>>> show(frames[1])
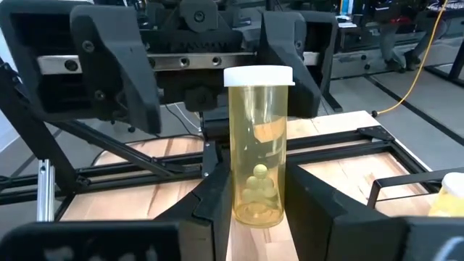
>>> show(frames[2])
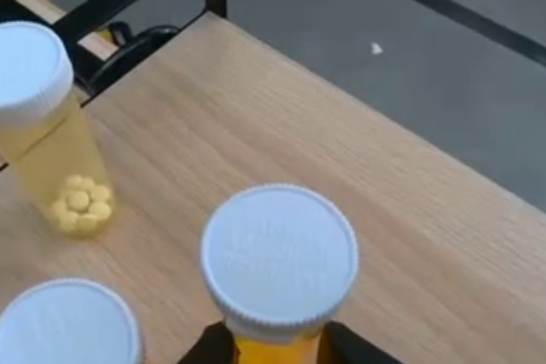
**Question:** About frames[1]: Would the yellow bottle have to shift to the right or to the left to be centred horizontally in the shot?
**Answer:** left

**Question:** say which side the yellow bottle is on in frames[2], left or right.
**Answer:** left

